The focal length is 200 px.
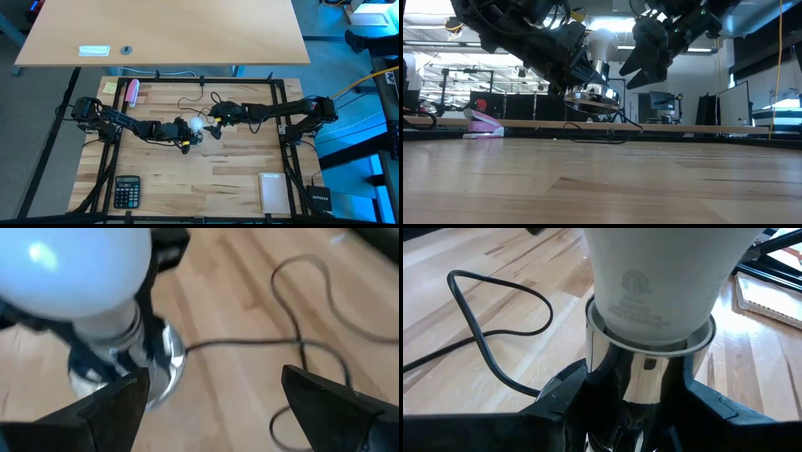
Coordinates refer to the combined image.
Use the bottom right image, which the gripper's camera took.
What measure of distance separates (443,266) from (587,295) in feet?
0.668

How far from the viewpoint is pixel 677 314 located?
0.187 feet

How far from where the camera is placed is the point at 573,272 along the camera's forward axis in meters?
0.335

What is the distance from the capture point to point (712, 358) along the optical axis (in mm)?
273

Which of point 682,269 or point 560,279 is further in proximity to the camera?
point 560,279

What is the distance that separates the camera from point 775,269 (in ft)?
1.518

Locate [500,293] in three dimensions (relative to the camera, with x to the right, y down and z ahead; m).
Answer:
(-0.139, -0.065, 0.268)

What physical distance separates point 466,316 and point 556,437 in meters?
0.237

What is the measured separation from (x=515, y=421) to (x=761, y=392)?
0.308 m

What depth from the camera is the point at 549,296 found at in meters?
0.285

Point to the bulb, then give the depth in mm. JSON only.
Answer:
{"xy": [665, 278], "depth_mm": 50}

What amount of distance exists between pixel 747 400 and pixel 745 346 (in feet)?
0.335

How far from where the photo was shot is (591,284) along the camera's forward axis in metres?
0.324

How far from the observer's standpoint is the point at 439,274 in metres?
0.266

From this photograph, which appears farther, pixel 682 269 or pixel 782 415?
pixel 782 415

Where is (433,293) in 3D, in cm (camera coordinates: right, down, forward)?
(-20.8, -6.0, 24.4)

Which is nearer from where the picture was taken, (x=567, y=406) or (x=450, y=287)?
(x=567, y=406)

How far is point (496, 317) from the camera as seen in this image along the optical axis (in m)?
0.241
